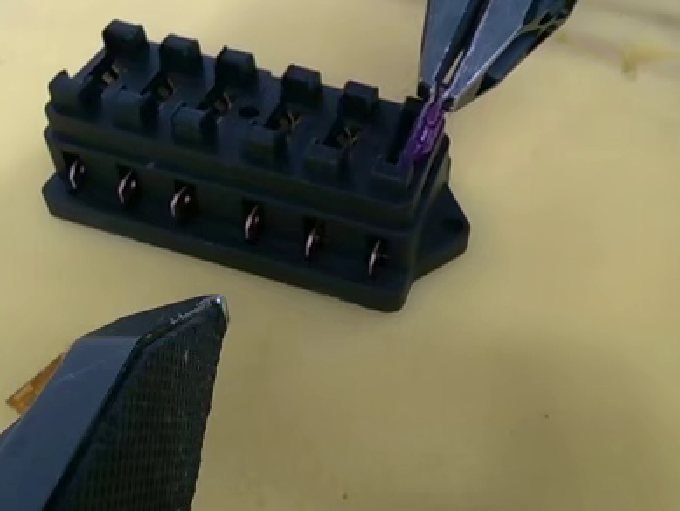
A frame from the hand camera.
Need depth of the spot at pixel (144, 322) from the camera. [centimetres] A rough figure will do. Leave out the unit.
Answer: 9
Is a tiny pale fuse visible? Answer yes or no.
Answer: no
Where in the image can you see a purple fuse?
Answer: (420, 125)
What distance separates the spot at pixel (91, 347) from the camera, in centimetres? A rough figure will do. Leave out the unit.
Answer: 8
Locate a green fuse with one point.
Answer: not visible
